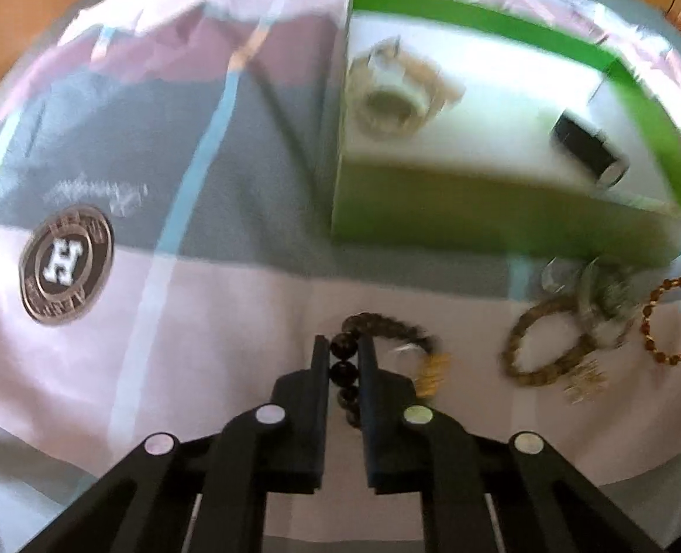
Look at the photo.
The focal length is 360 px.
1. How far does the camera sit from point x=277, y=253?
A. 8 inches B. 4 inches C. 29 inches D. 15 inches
A.
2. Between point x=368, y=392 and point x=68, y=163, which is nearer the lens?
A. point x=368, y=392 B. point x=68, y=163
A.
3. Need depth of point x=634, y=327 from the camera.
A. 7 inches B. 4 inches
A.
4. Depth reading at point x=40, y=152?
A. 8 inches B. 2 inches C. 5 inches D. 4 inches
A.
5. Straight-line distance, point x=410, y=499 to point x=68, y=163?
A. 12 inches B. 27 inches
A.
